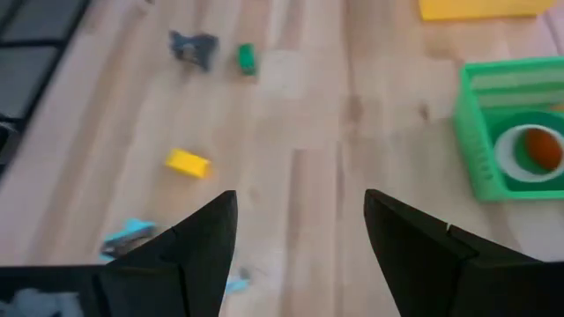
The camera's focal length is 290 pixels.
Prompt: How far should the hand move laterally to line up with the block at (x=182, y=161), in inches? Reply in plain English.
Response: It comes to 4.0 in to the left.

Prompt: What's the camera depth reading for the block at (x=182, y=161), in inches? Reply in plain English.
Response: It's about 10.7 in away.

